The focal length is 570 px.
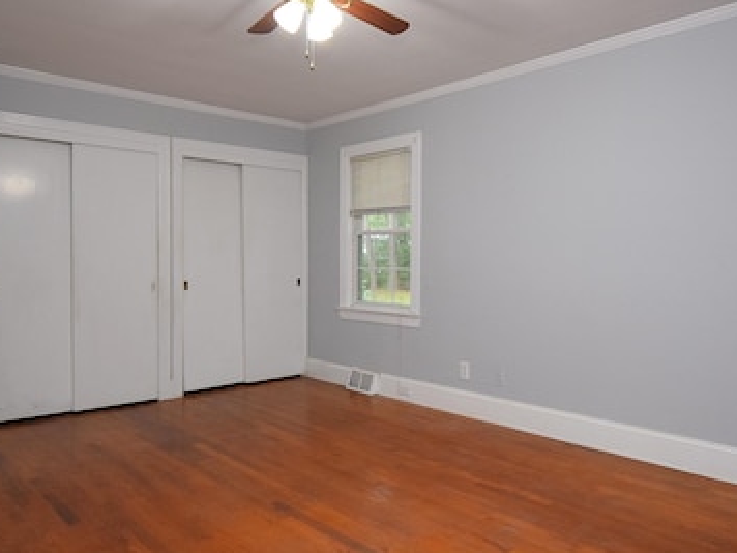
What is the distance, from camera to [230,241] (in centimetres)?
559

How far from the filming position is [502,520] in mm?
2732

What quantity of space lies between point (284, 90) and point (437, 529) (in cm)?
357

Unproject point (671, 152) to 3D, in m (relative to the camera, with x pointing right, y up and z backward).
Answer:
(1.82, 0.74, -3.31)

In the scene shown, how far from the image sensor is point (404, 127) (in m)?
4.96

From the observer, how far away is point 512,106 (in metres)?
4.14

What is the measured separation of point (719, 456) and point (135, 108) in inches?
196

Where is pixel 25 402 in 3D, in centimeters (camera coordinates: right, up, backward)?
(-260, -96, -454)

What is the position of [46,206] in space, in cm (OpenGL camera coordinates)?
(-249, 55, -460)

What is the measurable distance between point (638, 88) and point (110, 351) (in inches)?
175

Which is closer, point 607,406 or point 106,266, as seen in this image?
point 607,406

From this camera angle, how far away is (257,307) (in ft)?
18.9

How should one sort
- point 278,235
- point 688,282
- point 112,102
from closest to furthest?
point 688,282 → point 112,102 → point 278,235

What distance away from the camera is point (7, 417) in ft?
14.7

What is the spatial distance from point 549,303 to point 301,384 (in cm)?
275

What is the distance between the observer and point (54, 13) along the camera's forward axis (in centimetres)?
332

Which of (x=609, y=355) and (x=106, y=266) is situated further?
(x=106, y=266)

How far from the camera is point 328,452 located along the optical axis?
3723mm

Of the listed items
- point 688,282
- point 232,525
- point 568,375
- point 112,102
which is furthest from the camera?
point 112,102

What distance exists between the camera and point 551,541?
252cm

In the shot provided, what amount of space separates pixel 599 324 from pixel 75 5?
3.61m

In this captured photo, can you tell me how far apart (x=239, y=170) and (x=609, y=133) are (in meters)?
3.46
